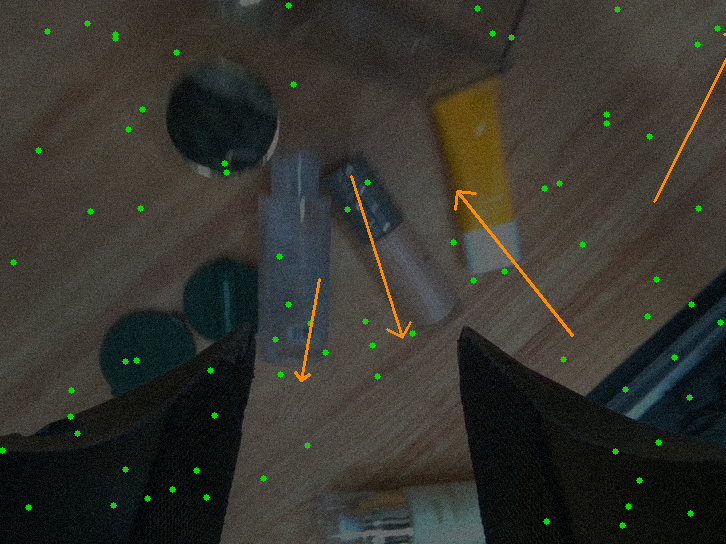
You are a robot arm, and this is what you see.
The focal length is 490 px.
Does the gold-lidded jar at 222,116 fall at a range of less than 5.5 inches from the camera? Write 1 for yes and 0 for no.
0

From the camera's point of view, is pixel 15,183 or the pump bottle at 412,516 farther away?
the pump bottle at 412,516

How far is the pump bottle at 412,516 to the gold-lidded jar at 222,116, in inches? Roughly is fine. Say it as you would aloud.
ten inches

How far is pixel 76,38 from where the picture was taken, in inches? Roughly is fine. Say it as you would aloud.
ten inches

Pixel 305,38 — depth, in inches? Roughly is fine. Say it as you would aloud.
eleven inches

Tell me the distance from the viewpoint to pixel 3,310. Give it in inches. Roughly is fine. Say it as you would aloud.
eleven inches

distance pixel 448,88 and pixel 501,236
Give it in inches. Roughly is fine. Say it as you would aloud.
four inches

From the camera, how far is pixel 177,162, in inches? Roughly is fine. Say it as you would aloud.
eleven inches

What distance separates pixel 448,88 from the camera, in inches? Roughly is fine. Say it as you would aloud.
twelve inches

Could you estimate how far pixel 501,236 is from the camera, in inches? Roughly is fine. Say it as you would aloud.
twelve inches

